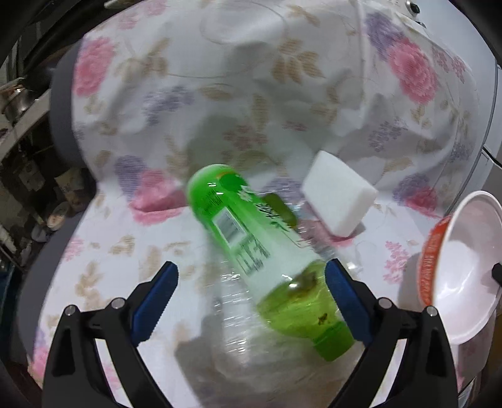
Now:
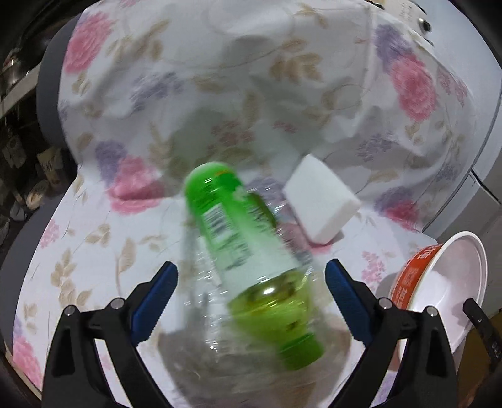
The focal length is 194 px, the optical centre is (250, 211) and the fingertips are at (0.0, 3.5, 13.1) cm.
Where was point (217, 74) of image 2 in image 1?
[222, 82]
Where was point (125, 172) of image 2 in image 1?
[145, 184]
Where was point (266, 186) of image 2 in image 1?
[285, 186]
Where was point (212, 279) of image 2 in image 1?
[237, 280]
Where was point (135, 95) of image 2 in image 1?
[147, 110]
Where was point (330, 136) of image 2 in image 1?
[340, 130]
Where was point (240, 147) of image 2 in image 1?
[255, 150]
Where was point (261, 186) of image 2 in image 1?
[280, 186]
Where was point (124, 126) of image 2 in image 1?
[140, 141]
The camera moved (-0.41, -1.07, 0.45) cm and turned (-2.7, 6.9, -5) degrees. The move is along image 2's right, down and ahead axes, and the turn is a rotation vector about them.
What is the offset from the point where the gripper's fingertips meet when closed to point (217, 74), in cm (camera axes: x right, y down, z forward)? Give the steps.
Same point in image 1: (222, 82)
Lens distortion: too large to triangulate
Depth ~ 16.4 cm
Right of the camera ~ -3.5 cm
Down from the camera ~ -14.5 cm
Offset = (right, down, depth) - fingertips = (-3.5, -14.5, 16.4) - (0.0, 3.5, 13.1) = (-3.5, -18.0, 3.3) cm
Between the fingers? no
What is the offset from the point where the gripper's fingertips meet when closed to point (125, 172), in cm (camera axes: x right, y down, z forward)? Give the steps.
Same point in image 1: (145, 184)
Lens distortion: too large to triangulate
Depth ~ 25.0 cm
Right of the camera ~ -19.3 cm
Down from the camera ~ -6.1 cm
Offset = (right, down, depth) - fingertips = (-19.3, -6.1, 25.0) - (0.0, 3.5, 13.1) = (-19.3, -9.6, 11.9) cm
Between the fingers? no
